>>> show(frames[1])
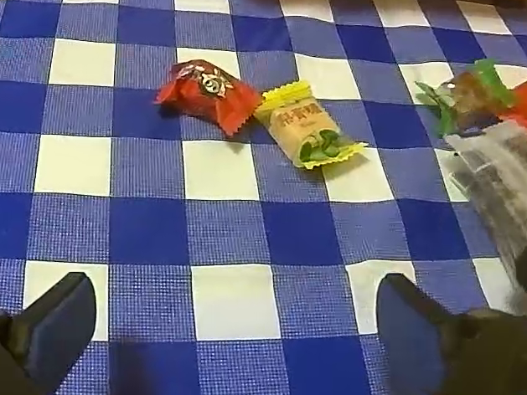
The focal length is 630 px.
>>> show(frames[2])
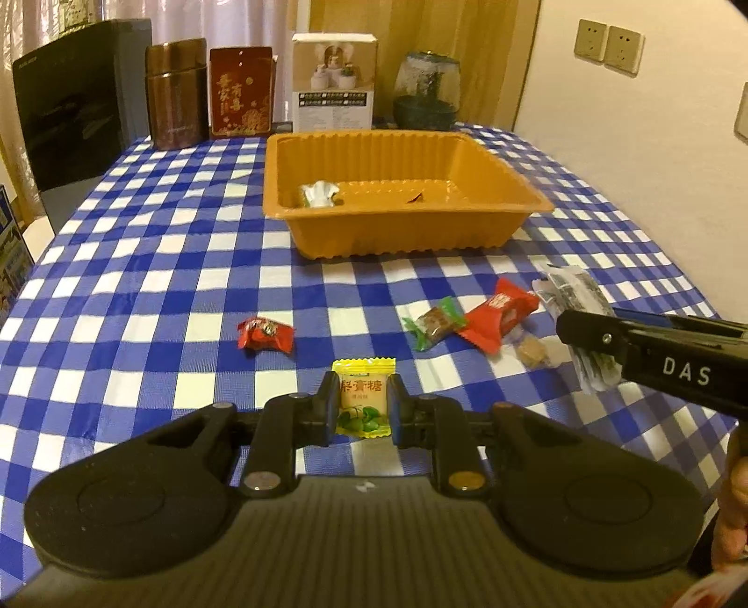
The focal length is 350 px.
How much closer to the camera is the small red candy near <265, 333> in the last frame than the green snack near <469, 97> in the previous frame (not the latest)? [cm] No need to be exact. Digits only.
5

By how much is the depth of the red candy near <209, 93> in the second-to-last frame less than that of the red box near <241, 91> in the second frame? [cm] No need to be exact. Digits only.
25

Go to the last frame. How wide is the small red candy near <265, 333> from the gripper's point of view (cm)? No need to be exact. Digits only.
2

